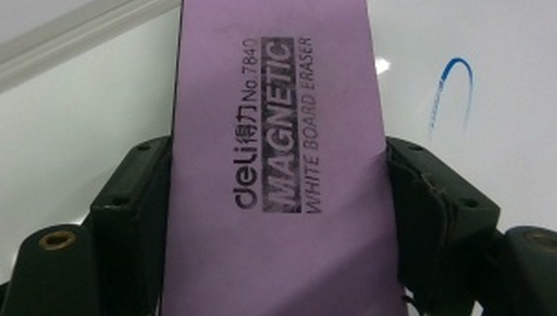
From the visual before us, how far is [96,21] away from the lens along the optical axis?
13.8cm

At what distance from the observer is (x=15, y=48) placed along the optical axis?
0.13 meters

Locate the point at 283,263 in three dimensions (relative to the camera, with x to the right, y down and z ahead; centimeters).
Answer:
(0.1, 2.1, 7.9)

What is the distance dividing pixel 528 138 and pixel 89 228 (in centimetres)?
13.1

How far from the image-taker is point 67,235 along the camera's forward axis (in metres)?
0.06

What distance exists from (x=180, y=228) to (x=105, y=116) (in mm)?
66

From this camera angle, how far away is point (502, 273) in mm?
65

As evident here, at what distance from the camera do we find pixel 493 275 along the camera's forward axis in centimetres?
6.7

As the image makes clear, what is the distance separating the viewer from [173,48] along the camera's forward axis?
0.447 ft

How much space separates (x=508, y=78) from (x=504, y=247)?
9.4 centimetres

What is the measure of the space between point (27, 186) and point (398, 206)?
10.7 centimetres

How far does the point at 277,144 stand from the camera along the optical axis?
86 millimetres

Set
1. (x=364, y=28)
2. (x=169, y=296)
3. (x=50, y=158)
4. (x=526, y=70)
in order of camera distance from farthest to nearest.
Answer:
(x=526, y=70)
(x=50, y=158)
(x=364, y=28)
(x=169, y=296)

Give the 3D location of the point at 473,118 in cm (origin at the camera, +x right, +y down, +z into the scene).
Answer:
(6.2, -1.3, 13.4)

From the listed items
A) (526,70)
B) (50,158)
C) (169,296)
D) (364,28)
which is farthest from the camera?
(526,70)

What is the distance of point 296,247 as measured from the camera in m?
0.08

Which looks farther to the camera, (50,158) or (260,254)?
(50,158)

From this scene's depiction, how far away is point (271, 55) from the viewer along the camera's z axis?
0.09 m

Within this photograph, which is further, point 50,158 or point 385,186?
point 50,158

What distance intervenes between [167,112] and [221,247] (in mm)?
64

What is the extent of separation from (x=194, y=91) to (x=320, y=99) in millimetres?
29

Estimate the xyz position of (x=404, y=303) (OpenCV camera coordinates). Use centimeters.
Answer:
(2.4, 2.9, 8.1)

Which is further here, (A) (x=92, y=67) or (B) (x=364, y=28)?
(A) (x=92, y=67)
